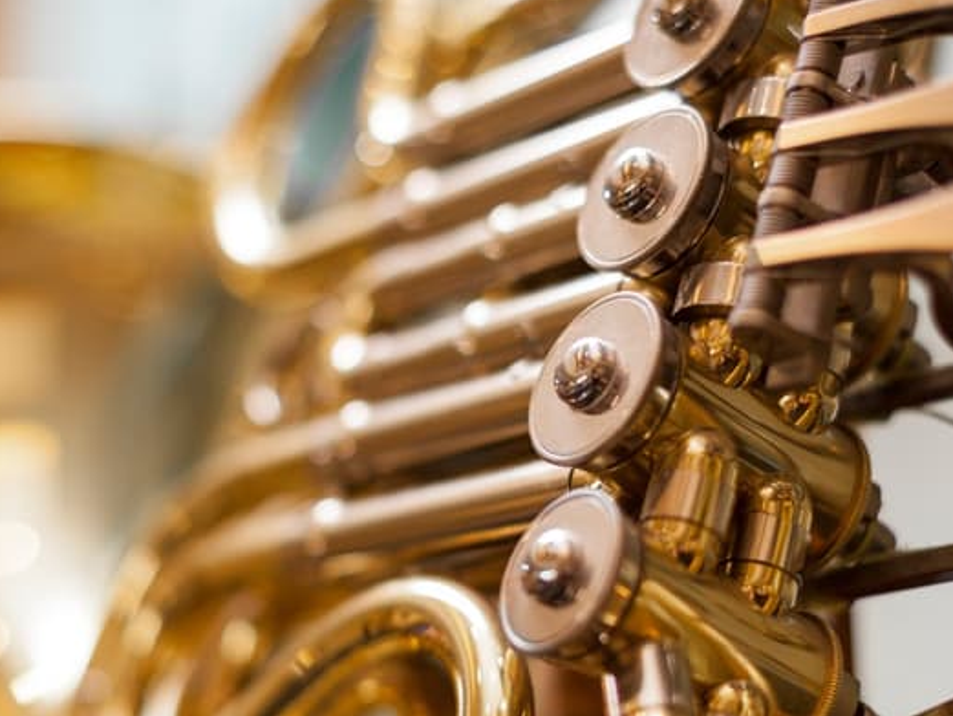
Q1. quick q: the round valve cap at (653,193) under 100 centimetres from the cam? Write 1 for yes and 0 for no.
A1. 1

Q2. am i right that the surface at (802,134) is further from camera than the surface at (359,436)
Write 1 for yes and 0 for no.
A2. 0

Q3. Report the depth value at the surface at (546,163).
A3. 59.4 centimetres

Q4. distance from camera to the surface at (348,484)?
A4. 63.1 centimetres

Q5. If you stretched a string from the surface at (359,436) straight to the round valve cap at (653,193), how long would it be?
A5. 15.7 centimetres

